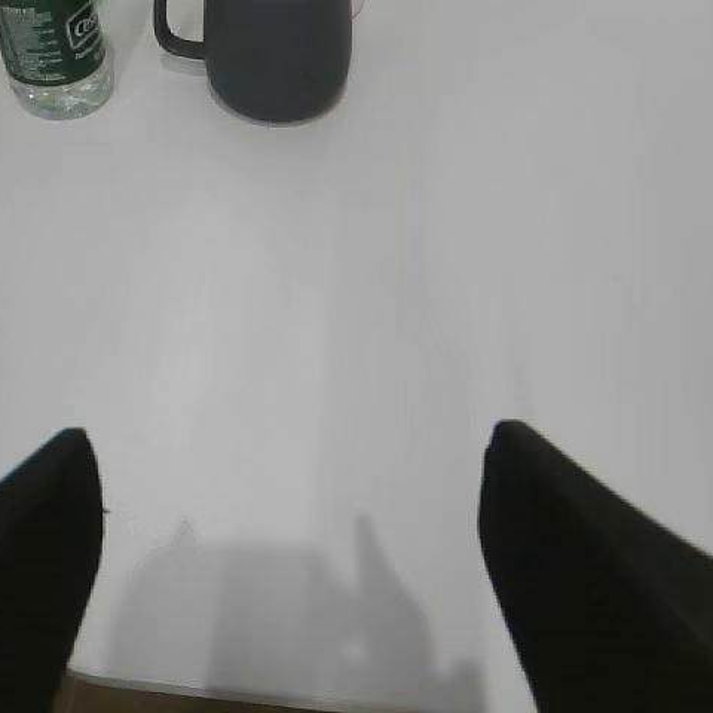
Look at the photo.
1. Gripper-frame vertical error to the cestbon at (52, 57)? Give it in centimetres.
Up 4.3 centimetres
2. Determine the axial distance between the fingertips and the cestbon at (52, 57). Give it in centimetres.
33.1 centimetres
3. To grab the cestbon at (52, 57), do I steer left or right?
Left
